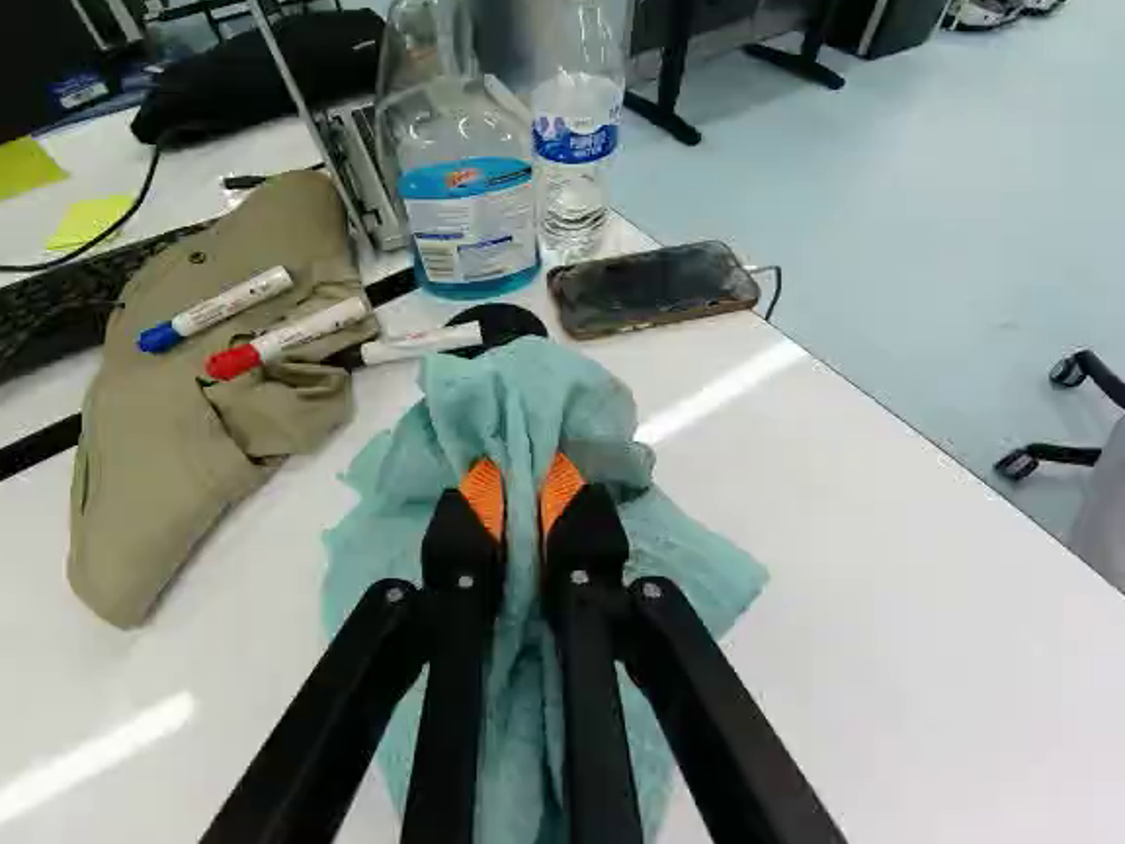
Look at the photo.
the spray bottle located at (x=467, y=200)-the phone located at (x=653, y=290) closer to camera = spray bottle
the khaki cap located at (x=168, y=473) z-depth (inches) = 11.5
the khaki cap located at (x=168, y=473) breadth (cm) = 28.6
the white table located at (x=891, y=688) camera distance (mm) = 222
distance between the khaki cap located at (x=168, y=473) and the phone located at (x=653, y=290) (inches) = 14.4
